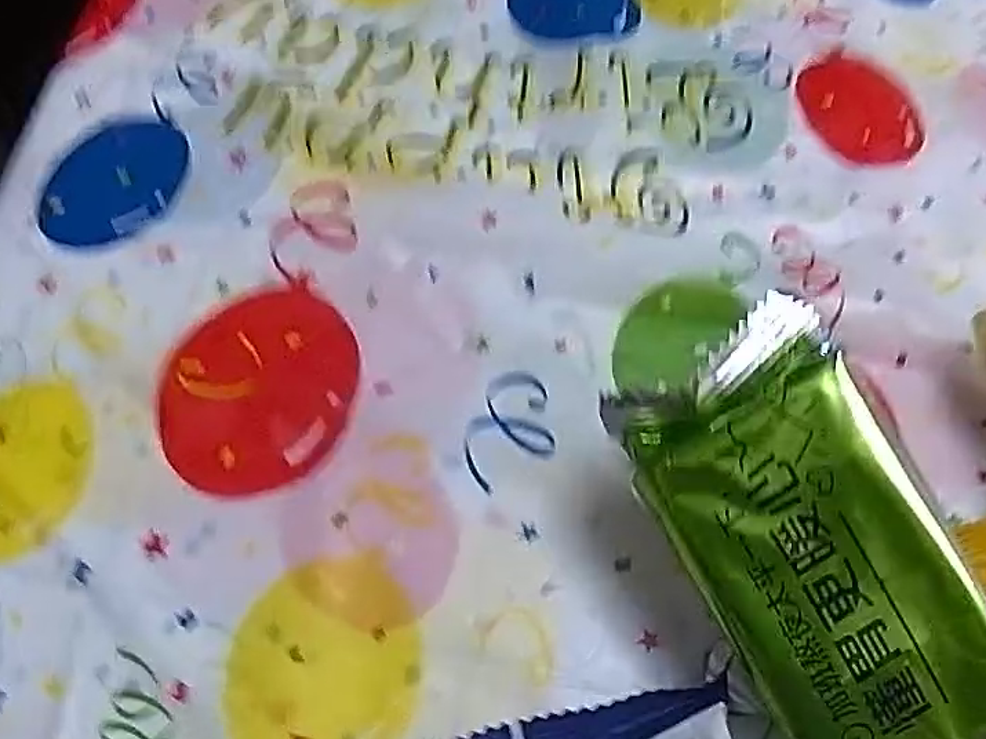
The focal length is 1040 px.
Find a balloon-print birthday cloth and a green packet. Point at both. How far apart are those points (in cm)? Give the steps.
Balloon-print birthday cloth: pixel (544, 26), depth ≈ 27.3 cm
Green packet: pixel (843, 592), depth ≈ 18.2 cm
Gap across the image ≈ 16.3 cm
Depth gap = 27.3 - 18.2 = 9.1 cm
Distance = √(gap across the image² + depth gap²) = √(16.3² + 9.1²) = 18.7 cm
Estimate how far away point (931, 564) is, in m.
0.179
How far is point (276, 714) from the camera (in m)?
0.196
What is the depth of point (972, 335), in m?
0.250
